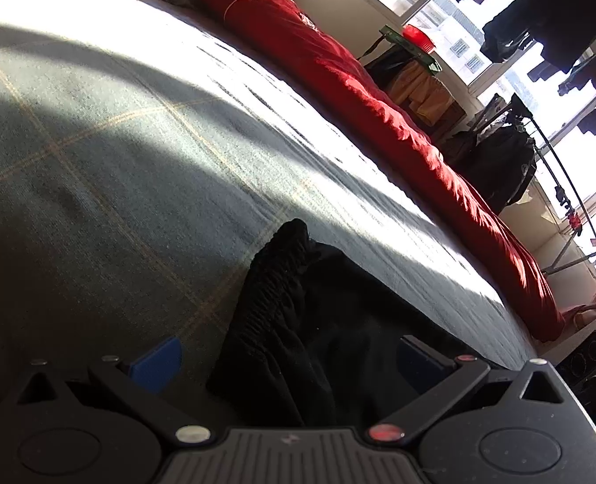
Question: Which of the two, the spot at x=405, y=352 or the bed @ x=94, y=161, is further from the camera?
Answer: the bed @ x=94, y=161

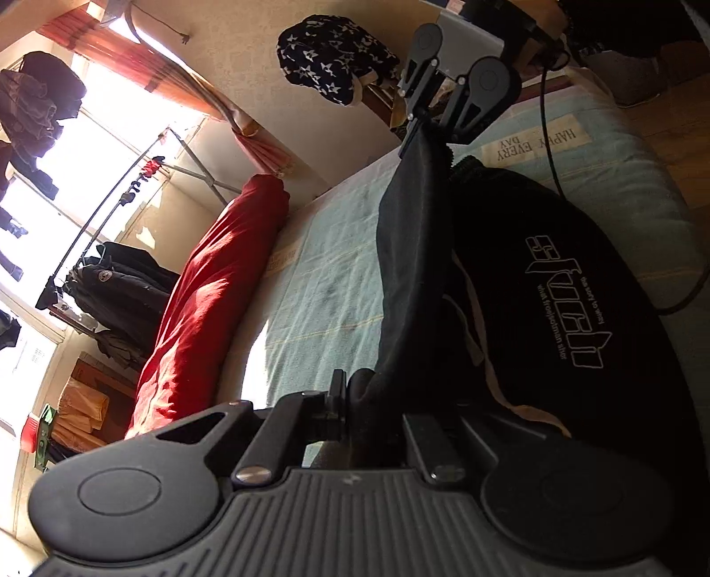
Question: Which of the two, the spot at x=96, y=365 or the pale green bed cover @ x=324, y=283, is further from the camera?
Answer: the spot at x=96, y=365

